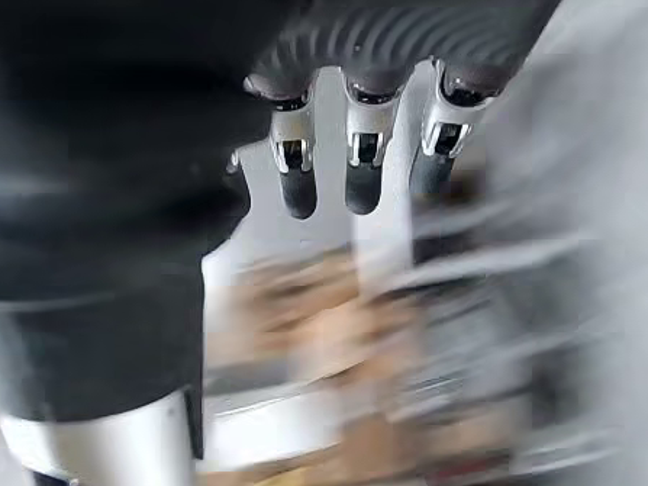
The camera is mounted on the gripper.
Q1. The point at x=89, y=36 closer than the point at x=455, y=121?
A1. yep

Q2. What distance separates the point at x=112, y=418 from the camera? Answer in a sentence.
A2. The depth of the point at x=112, y=418 is 2.8 inches.

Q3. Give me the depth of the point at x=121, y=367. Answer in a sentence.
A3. The depth of the point at x=121, y=367 is 2.7 inches.

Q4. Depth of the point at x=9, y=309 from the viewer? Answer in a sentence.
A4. The camera sees the point at x=9, y=309 at a depth of 2.3 inches.

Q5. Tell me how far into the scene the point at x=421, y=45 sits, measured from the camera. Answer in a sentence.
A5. Along the camera's viewing axis, the point at x=421, y=45 is 2.8 inches out.

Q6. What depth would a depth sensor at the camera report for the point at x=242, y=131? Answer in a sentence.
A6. Looking through the camera, the point at x=242, y=131 is about 2.4 inches away.

